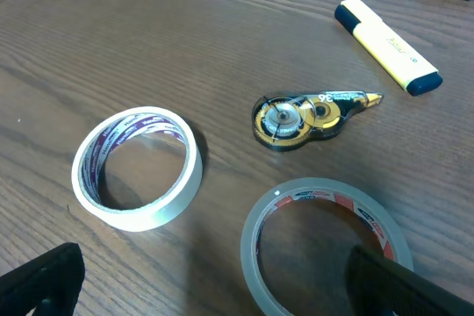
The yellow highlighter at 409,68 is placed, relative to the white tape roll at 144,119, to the right in this shot.
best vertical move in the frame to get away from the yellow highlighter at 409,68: down
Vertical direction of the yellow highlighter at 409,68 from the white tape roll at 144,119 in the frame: up
